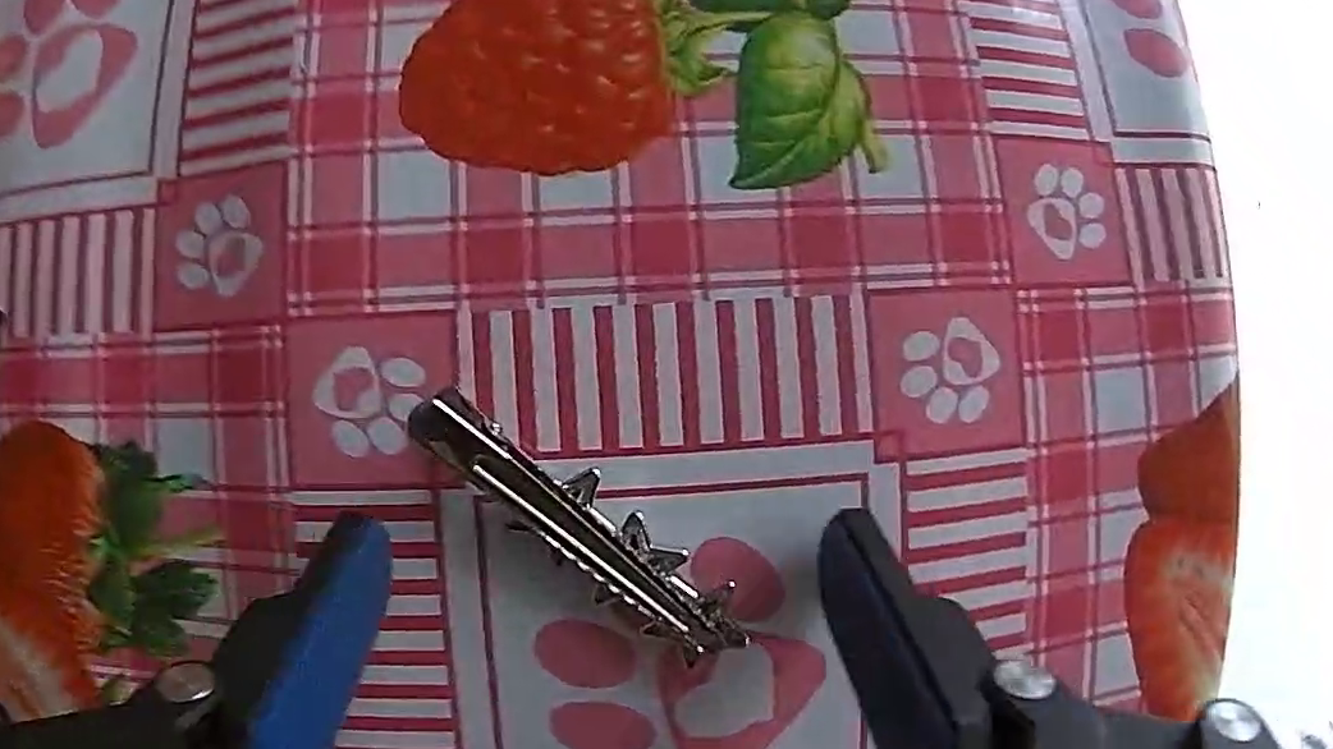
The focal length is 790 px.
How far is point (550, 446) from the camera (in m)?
0.127
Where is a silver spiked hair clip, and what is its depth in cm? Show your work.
Location: (576, 534)
Edges: (428, 400), (737, 647)
Apparent span = sqrt((737 - 428)**2 + (647 - 400)**2) = 396 px
Real span ~ 6.5 cm
Depth = focal length * real span / apparent span = 790 * 6.5 / 396 = 13.0 cm
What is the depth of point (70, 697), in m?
0.122
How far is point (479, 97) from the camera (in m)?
0.132
